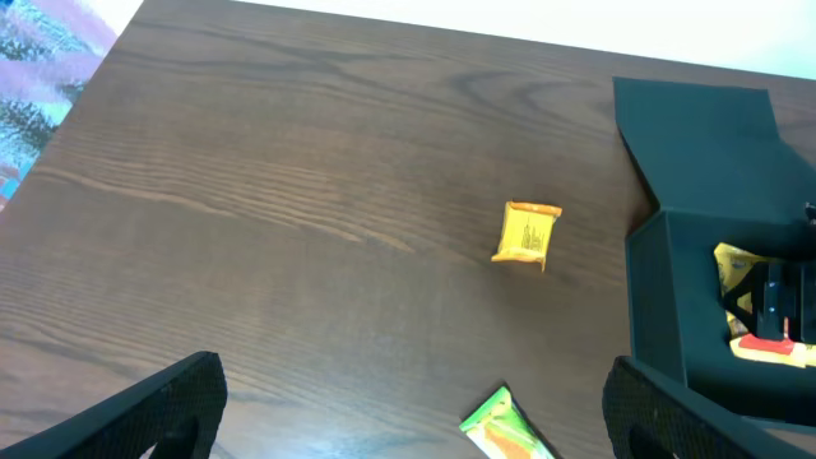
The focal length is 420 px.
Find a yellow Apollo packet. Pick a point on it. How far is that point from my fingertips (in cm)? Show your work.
Where the fingertips would meet: pixel (406, 376), depth ≈ 9.5 cm
Yellow Apollo packet: pixel (528, 217), depth ≈ 45.7 cm
Forward = object depth - fingertip depth = 45.7 - 9.5 = 36.2 cm
Right of the fingertips ≈ 13.0 cm
Down from the fingertips ≈ -4.7 cm
Straight-line distance = sqrt(forward^2 + right^2 + down^2) = sqrt(36.2^2 + 13.0^2 + (-4.7)^2) = 38.7 cm
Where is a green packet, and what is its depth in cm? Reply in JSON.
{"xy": [497, 427], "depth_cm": 38.1}
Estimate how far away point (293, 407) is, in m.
0.410
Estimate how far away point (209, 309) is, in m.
0.452
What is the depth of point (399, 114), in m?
0.549
